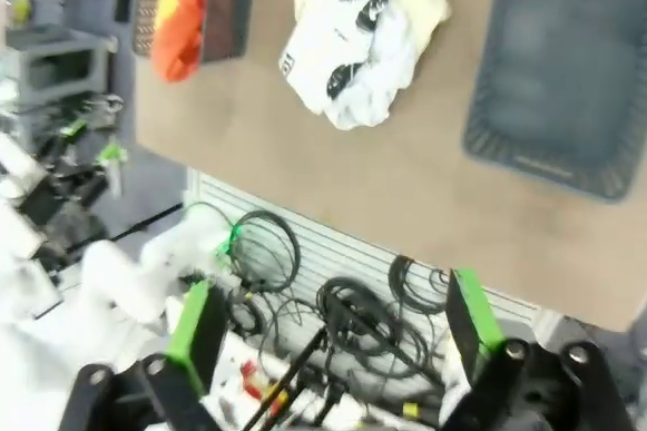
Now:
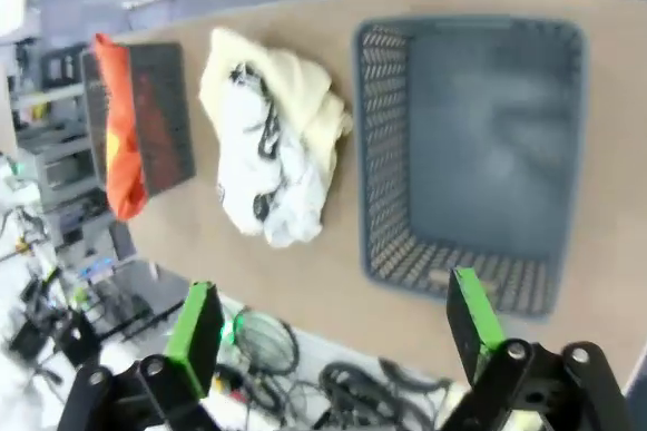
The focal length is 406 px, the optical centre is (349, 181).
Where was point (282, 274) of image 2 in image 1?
[325, 164]
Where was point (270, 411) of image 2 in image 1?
[249, 333]
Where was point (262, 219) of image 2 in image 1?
[332, 96]
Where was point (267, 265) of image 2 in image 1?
[310, 154]
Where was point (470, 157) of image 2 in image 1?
[554, 63]
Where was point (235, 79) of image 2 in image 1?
out of view
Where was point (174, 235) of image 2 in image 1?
[196, 121]
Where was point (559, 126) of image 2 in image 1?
[630, 52]
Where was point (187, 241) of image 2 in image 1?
[212, 127]
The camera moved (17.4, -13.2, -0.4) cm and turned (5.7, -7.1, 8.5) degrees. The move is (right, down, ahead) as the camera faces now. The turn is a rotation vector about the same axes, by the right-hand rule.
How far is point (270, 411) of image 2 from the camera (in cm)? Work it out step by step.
Same point in image 1: (249, 333)
Lens distortion: too large to triangulate
Estimated depth ≈ 120.0 cm
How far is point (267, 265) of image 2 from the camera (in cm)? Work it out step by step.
Same point in image 1: (310, 154)
Lens distortion: small
Without the rotation = (310, 154) rotated by (-5.7, 7.1, -8.5) degrees = (360, 197)
Shift in x = 360 − 267 = 93 px
Pixels from centre = 360 − 349 = 11 px
Depth = (focal length × move right − pixels from centre × move ahead) ÷ shift = (406 × 17.4 − 11 × (-0.4)) ÷ 93 = (7064.4 − (-4.4)) ÷ 93 = 7068.8 ÷ 93 = 76.0 cm
